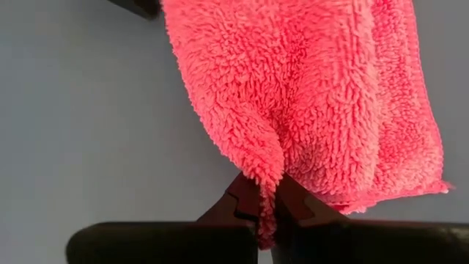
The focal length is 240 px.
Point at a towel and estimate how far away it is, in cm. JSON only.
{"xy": [315, 95], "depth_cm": 9.8}
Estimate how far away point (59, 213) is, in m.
0.165
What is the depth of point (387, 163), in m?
0.109
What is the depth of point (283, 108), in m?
0.103
